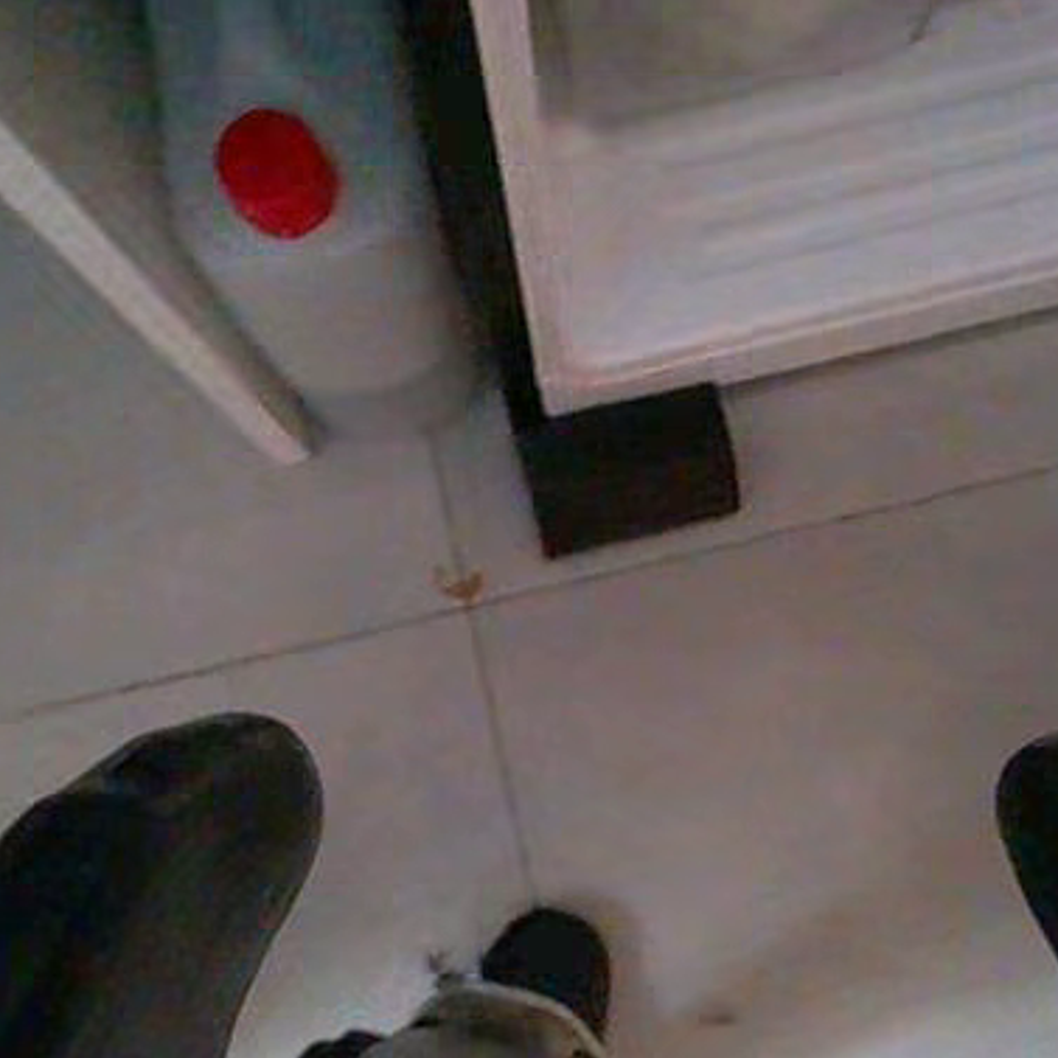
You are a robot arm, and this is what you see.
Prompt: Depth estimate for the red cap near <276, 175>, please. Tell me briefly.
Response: Close to 383 mm.

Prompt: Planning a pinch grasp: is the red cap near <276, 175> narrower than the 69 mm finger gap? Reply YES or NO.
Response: YES.

